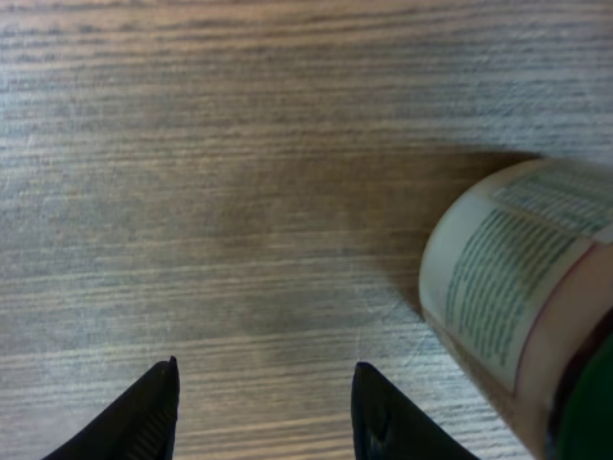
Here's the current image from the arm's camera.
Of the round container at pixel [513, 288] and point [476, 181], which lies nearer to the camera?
round container at pixel [513, 288]

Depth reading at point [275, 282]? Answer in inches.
4.9

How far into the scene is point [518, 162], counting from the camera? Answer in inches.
5.0

